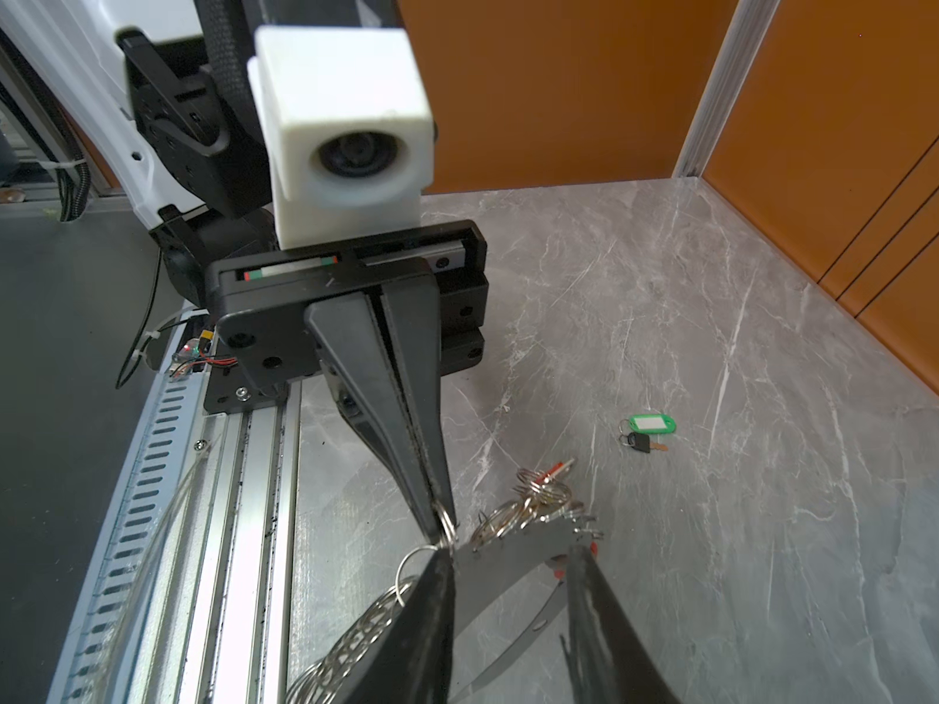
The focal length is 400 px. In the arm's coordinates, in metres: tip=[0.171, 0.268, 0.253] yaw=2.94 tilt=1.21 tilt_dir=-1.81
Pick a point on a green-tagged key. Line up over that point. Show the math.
Green-tagged key: at (651, 423)
Where the gripper would land: (471, 670)
Error right in the picture ≈ 0.174 m
Error up in the picture ≈ 0.189 m
Picture right, in the arm's axes = (cos(yaw), sin(yaw)) = (cos(2.94), sin(2.94)) = (-0.980, 0.200)
Picture up, in the arm's axes = (-sin(yaw), cos(yaw)) = (-0.200, -0.980)
Move = error right × picture right + error up × picture up = 0.174 × (-0.980, 0.200) + 0.189 × (-0.200, -0.980) = (-0.208, -0.150) m
New position = tip + move = (0.171, 0.268) + (-0.208, -0.150) = (-0.037, 0.118) m
Length of the move = √((-0.208)² + (-0.150)²) = 0.256 m
Lined up before the move (within 0.02 m)? 0.256 ≥ 0.02, so no
